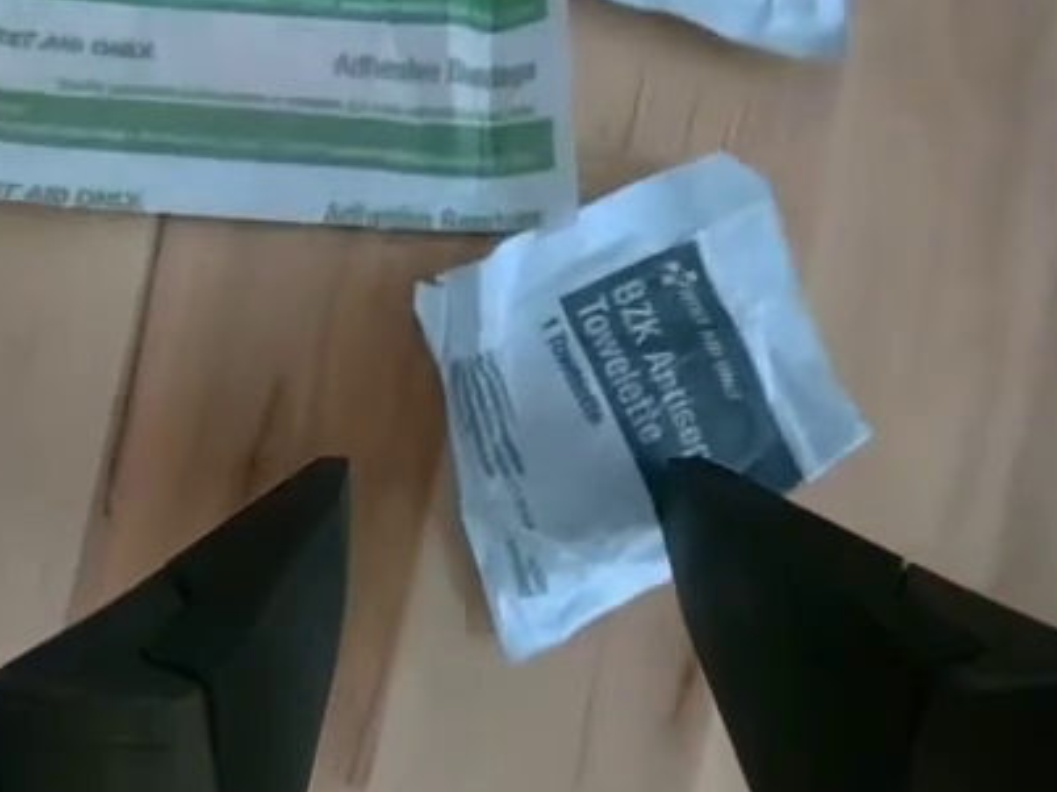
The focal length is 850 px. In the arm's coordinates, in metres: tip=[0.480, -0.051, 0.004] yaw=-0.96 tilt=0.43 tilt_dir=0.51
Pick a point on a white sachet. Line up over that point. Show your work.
White sachet: at (624, 343)
Going straight down, the gripper lands at: (514, 484)
Gap right in the picture ≈ 0.015 m
Gap up in the picture ≈ 0.019 m
Picture right, in the arm's axes = (cos(yaw), sin(yaw)) = (cos(-0.96), sin(-0.96)) = (0.574, -0.819)
Picture up, in the arm's axes = (-sin(yaw), cos(yaw)) = (0.819, 0.574)
Move = gap right × picture right + gap up × picture up = 0.015 × (0.574, -0.819) + 0.019 × (0.819, 0.574) = (0.024, -0.001) m
Target = tip + move = (0.480, -0.051) + (0.024, -0.001) = (0.504, -0.052) m
Distance to move = √(0.024² + (-0.001)²) = 0.024 m
Lined up to begin with (within 0.02 m)? 0.024 ≥ 0.02, so no
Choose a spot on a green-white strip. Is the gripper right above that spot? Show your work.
Green-white strip: at (40, 119)
Going straight down, the gripper lands at: (514, 484)
Gap right in the picture ≈ -0.062 m
Gap up in the picture ≈ 0.047 m
Picture right, in the arm's axes = (cos(yaw), sin(yaw)) = (cos(-0.96), sin(-0.96)) = (0.574, -0.819)
Picture up, in the arm's axes = (-sin(yaw), cos(yaw)) = (0.819, 0.574)
Move = gap right × picture right + gap up × picture up = -0.062 × (0.574, -0.819) + 0.047 × (0.819, 0.574) = (0.003, 0.078) m
Target = tip + move = (0.480, -0.051) + (0.003, 0.078) = (0.483, 0.027) m
Distance to move = √(0.003² + 0.078²) = 0.078 m
Lined up (within 0.02 m)? 0.078 ≥ 0.02, so no
